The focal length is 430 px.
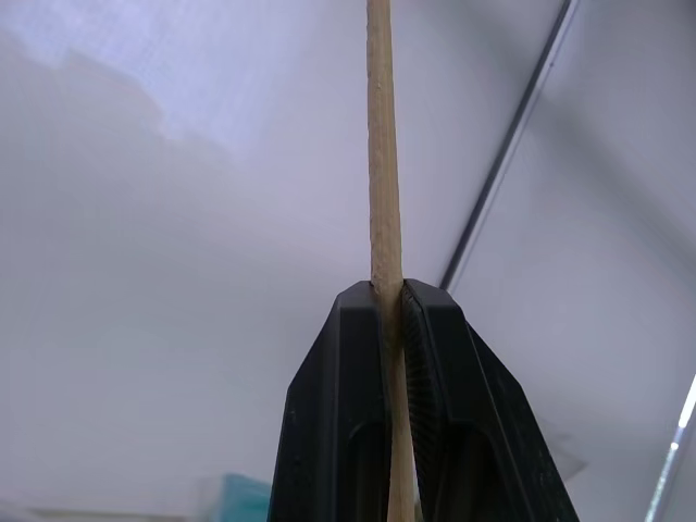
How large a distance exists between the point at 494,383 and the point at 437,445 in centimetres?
1.3

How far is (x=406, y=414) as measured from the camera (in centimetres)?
9.0

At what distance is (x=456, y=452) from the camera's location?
0.062 metres

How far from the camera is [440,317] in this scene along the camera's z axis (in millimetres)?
75

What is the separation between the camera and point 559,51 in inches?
29.43

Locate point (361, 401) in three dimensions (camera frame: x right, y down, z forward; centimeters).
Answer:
(0.2, 2.0, 6.1)

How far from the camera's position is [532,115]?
2.447ft

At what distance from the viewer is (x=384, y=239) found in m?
0.099

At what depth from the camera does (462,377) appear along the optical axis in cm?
6.6

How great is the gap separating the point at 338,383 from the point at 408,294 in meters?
0.031

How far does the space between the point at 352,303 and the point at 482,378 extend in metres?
0.026

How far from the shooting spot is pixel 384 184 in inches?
4.05

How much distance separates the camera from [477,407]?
62mm

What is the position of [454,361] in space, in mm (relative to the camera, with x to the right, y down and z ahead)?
(17, 16, 68)

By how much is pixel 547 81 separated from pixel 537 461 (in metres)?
0.828

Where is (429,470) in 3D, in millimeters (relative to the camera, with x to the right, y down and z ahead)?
(12, 32, 65)
